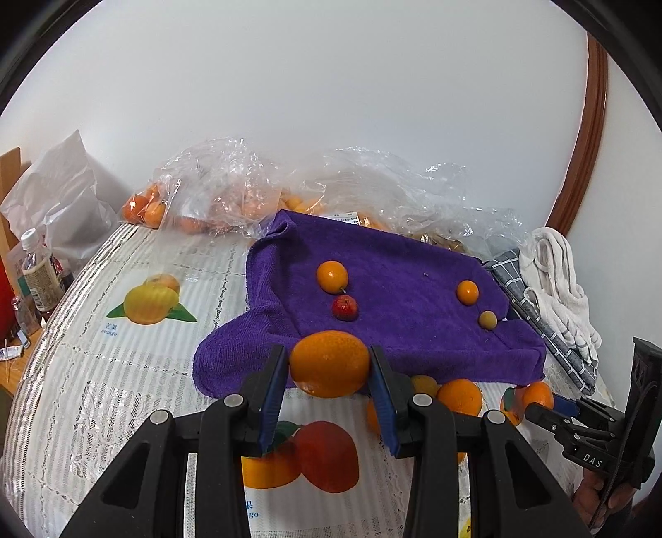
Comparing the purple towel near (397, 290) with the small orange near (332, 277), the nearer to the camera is the small orange.
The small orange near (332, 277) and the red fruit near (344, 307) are 3.5 cm apart.
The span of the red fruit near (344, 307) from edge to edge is 2.4 cm.
